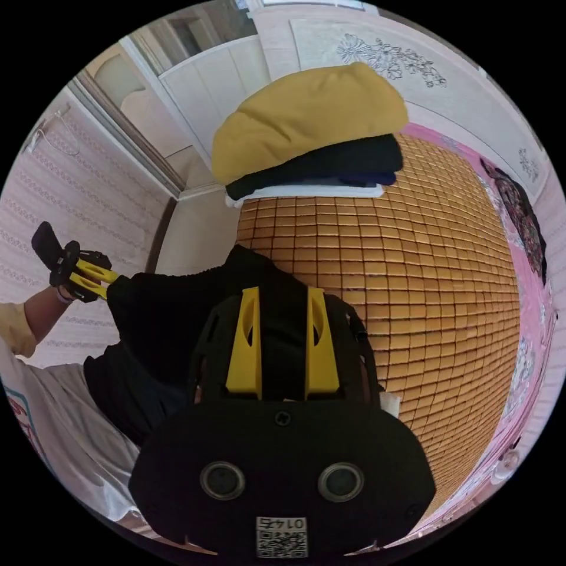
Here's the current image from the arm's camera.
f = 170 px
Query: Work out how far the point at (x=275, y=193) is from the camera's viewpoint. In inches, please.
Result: The point at (x=275, y=193) sits about 9.5 in away.
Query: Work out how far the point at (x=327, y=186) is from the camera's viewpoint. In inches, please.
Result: The point at (x=327, y=186) sits about 8.9 in away.
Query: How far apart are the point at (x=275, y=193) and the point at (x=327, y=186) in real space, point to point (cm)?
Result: It comes to 8.5 cm.
